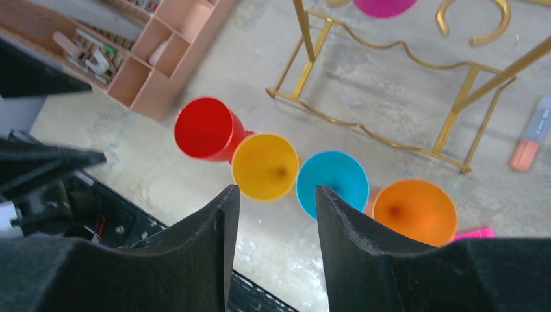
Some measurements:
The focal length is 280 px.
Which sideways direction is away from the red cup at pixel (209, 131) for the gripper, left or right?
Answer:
Right.
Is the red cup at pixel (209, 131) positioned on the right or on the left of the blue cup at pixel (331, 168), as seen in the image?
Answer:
Left.
